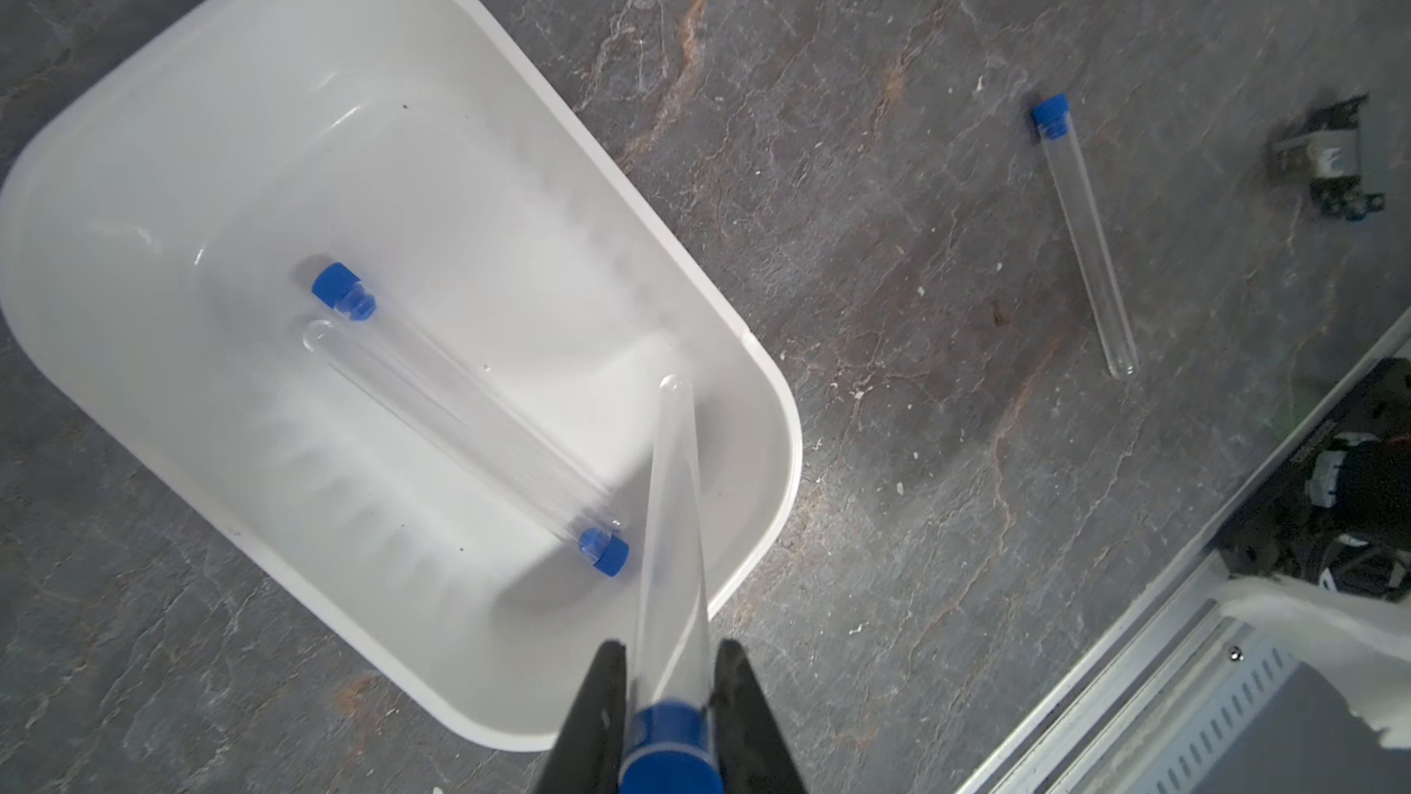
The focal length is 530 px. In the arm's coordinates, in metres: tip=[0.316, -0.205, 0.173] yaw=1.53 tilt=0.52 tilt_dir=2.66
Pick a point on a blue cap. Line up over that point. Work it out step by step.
Blue cap: pixel (1049, 115)
Where the gripper would land: (666, 675)
Error right in the image ≈ 0.252 m
Error up in the image ≈ 0.182 m
Image right, in the arm's axes = (cos(yaw), sin(yaw)) = (cos(1.53), sin(1.53)) = (0.041, 0.999)
Image up, in the arm's axes = (-sin(yaw), cos(yaw)) = (-0.999, 0.041)
Move = error right × image right + error up × image up = 0.252 × (0.041, 0.999) + 0.182 × (-0.999, 0.041) = (-0.171, 0.259) m
New position = tip + move = (0.316, -0.205) + (-0.171, 0.259) = (0.145, 0.054) m
Distance to move = √((-0.171)² + 0.259²) = 0.310 m
Already lined up (within 0.02 m)? 0.310 ≥ 0.02, so no
